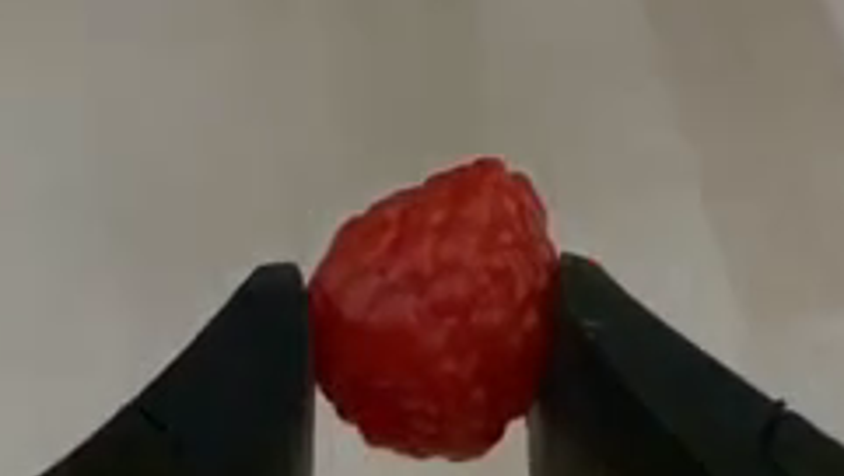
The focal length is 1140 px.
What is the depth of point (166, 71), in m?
0.307
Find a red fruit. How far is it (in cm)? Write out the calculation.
Pixel: (436, 274)
Endpoints: (432, 180), (432, 456)
Span in the image = 456 − 180 = 276 px
Physical span ≈ 2.4 cm
Depth = focal length × physical span / span in the image = 1140 × 2.4 / 276 = 9.9 cm
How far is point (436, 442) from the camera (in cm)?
9.6
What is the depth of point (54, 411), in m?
0.259
